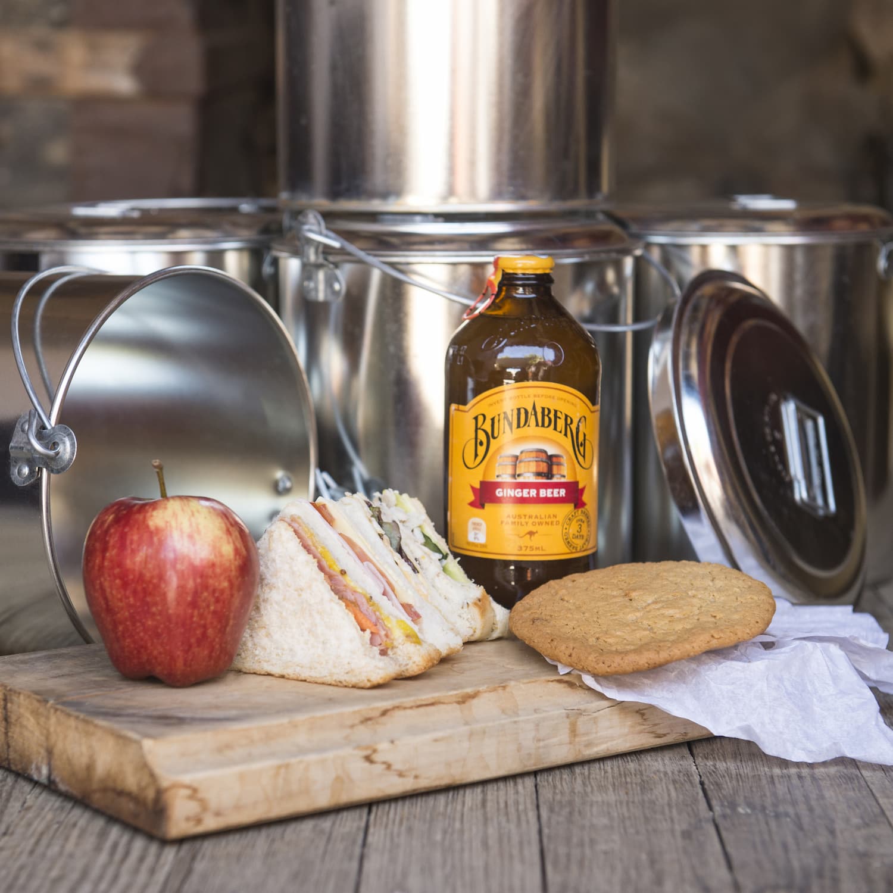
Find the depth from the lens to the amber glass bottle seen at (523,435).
37.6 in

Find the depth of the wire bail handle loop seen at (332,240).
40.3 in

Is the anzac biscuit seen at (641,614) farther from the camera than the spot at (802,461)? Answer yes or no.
no

